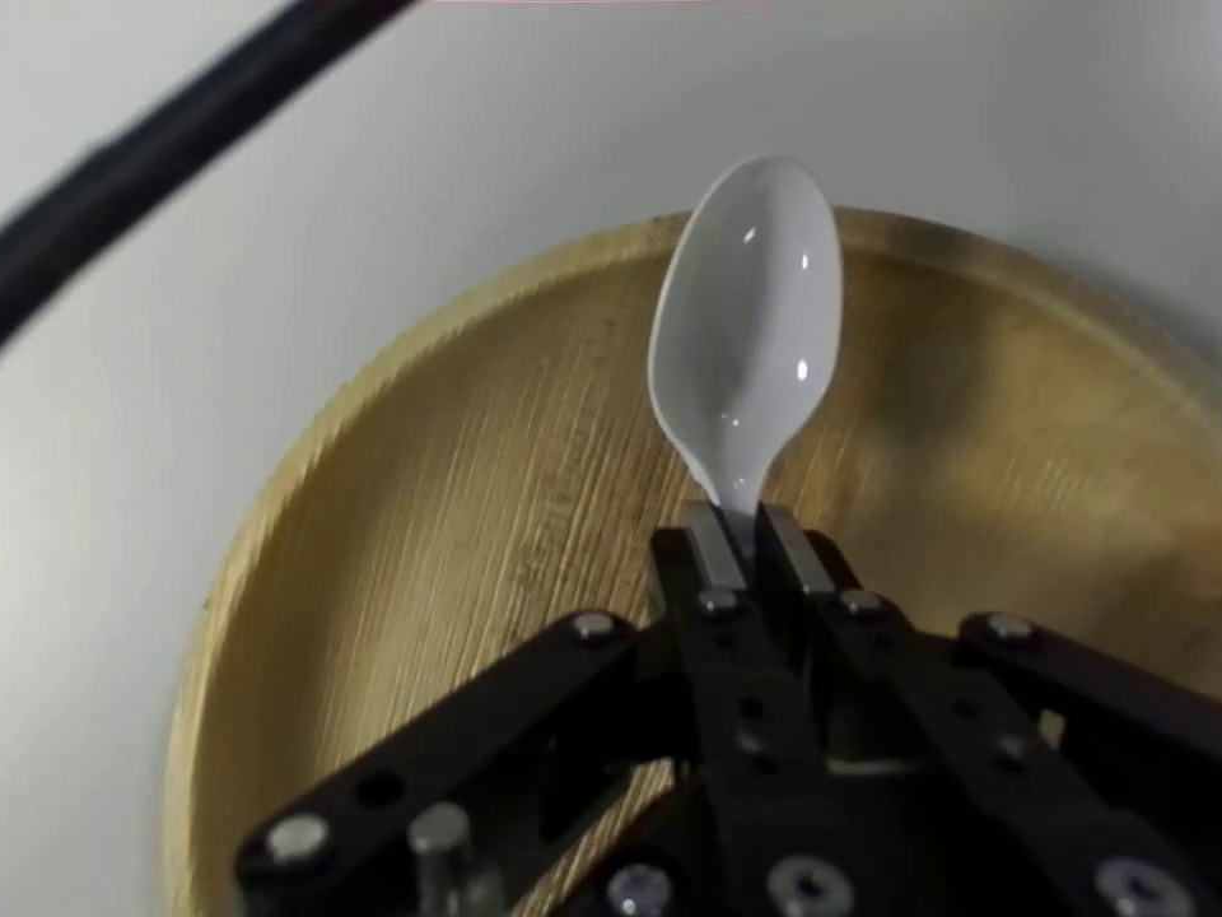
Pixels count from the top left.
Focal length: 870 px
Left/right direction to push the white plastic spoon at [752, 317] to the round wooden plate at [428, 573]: left.
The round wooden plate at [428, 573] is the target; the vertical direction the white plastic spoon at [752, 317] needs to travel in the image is down.
